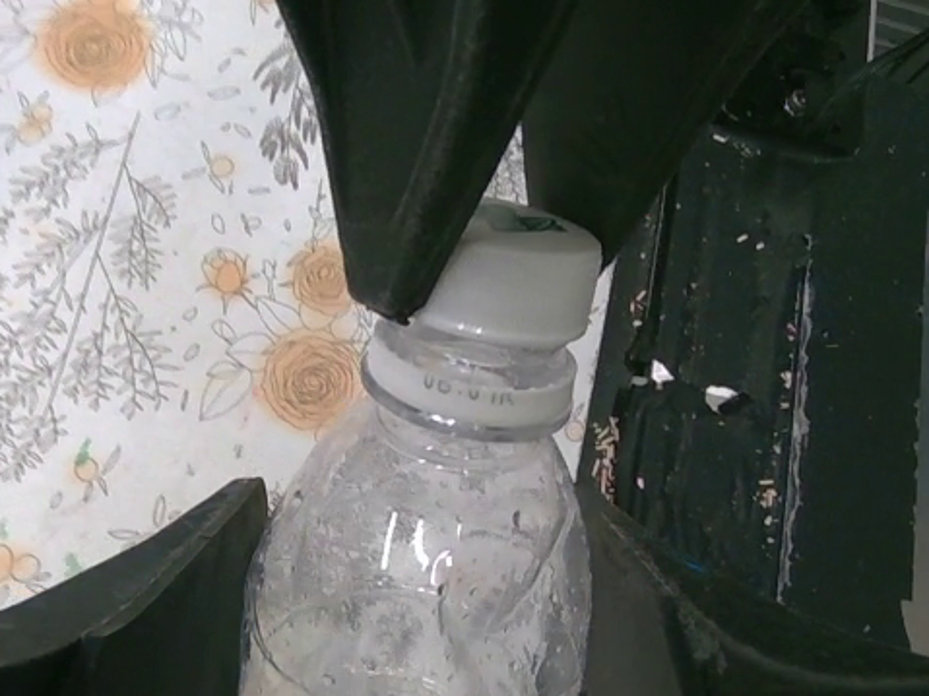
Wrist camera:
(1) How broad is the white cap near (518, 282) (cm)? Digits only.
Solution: 1.9
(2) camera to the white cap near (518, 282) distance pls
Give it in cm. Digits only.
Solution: 9.4
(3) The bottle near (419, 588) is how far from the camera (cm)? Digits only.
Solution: 10.7
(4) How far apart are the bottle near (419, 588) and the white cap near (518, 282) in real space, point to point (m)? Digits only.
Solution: 0.044
